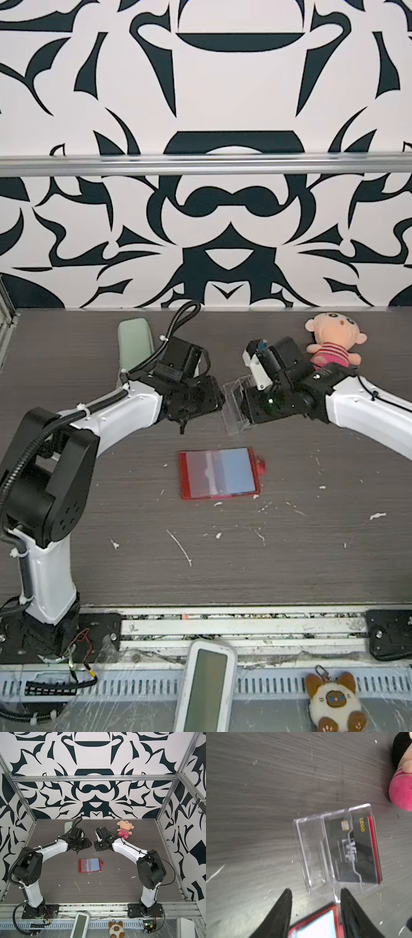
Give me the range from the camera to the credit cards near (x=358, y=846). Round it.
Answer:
15 cm
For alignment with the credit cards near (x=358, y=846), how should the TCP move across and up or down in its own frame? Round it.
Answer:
Right 6 cm; up 1 cm
